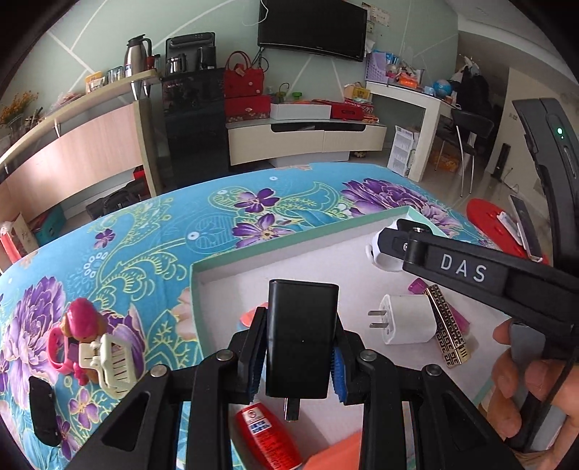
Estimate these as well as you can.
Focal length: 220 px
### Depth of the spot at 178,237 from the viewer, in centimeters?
In this image, the depth of the spot at 178,237 is roughly 25.4 cm.

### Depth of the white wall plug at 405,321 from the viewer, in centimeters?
In this image, the depth of the white wall plug at 405,321 is roughly 15.4 cm.

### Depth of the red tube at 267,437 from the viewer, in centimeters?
In this image, the depth of the red tube at 267,437 is roughly 10.2 cm.

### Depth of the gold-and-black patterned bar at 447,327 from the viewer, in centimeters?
In this image, the depth of the gold-and-black patterned bar at 447,327 is roughly 15.2 cm.

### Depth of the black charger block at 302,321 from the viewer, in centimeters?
In this image, the depth of the black charger block at 302,321 is roughly 8.7 cm.

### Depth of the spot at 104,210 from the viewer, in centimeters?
In this image, the depth of the spot at 104,210 is roughly 71.1 cm.

